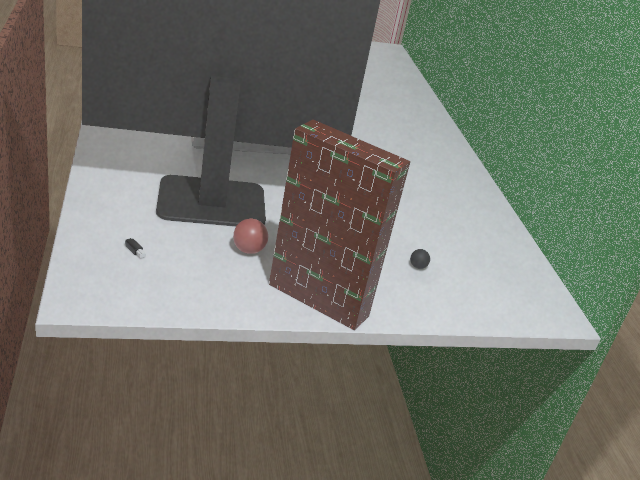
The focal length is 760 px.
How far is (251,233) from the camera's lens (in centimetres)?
140.8

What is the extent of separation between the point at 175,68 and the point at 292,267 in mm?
434

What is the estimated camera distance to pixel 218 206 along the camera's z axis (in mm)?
1551

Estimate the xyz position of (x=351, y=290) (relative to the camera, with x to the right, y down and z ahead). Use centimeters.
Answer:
(5.3, 8.5, 127.9)

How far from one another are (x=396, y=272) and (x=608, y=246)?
39.7 centimetres

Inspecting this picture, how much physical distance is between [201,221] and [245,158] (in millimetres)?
310

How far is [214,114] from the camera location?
56.55 inches

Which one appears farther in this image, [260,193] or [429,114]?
[429,114]

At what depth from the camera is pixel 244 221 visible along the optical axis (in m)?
1.425

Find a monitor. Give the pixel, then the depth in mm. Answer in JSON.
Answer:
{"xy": [223, 82], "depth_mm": 1402}

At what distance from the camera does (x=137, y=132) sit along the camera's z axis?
1.781 metres

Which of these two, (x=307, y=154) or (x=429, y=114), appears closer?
(x=307, y=154)

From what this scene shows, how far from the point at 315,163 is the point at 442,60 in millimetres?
1200

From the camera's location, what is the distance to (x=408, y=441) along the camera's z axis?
229.1 cm

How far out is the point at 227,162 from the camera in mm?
1496

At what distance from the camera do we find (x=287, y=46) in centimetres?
140.3

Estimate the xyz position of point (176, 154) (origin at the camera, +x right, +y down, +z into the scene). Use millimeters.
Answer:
(-326, -195, 1725)
